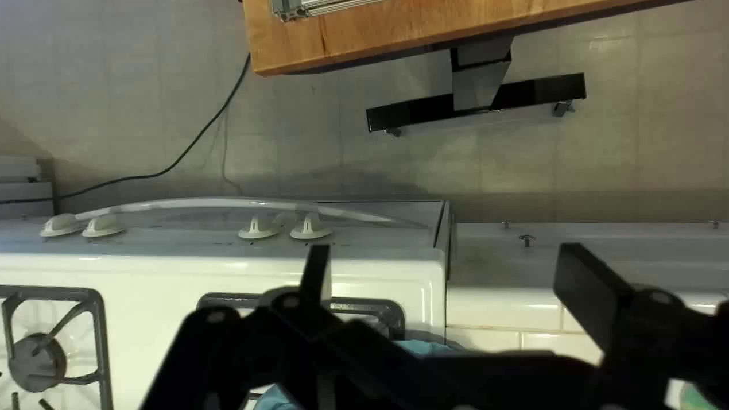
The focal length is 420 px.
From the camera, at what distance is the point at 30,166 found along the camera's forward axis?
5.480 ft

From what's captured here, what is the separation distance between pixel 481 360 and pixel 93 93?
1973 mm

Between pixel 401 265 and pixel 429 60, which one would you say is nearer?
pixel 401 265

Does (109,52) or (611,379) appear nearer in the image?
(611,379)

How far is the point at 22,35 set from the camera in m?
1.717

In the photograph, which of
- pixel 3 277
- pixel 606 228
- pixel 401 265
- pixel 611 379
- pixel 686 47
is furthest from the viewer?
pixel 686 47

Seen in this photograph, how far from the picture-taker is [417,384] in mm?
77

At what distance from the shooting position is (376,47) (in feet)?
1.612

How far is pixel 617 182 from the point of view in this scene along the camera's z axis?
4.289 ft

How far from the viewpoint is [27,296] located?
1.954ft

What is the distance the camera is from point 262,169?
1.535 m

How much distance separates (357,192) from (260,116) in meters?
0.449

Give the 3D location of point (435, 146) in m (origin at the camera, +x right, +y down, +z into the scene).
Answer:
(0.238, -0.194, 1.403)

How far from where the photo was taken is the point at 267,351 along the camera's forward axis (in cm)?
11.3

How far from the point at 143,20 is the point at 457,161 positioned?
1.278m

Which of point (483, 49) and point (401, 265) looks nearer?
point (401, 265)

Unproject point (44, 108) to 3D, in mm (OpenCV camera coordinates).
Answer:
(-1300, -393, 1723)

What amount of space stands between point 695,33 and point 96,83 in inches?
81.57

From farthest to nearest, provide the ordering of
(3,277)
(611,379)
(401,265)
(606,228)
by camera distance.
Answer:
(606,228) → (3,277) → (401,265) → (611,379)

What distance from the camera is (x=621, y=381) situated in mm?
78

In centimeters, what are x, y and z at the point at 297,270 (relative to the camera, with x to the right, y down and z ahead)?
(-7.9, 7.8, 50.1)

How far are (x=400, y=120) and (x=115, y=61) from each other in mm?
1171

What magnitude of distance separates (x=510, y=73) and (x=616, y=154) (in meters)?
0.412
